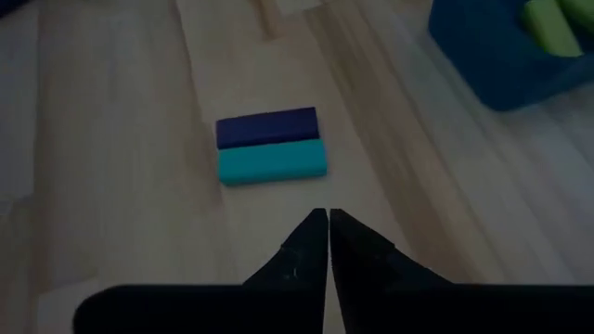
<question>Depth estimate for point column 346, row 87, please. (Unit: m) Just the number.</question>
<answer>0.250</answer>
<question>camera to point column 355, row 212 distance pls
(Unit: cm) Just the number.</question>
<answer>21.0</answer>
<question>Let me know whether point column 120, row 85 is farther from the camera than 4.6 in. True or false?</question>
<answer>True.</answer>
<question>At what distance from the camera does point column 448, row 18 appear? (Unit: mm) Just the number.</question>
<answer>237</answer>
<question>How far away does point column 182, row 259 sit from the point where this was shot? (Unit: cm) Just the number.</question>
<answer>20.5</answer>
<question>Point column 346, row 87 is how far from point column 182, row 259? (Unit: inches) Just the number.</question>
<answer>7.1</answer>
